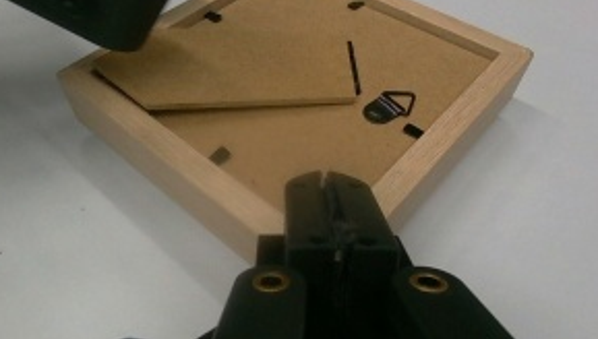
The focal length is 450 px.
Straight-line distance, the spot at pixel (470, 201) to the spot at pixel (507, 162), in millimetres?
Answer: 26
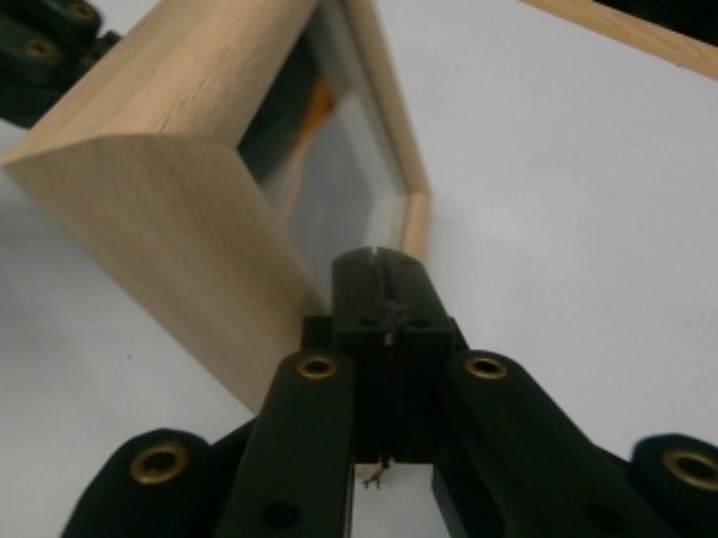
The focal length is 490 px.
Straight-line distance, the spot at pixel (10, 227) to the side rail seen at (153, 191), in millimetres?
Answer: 185
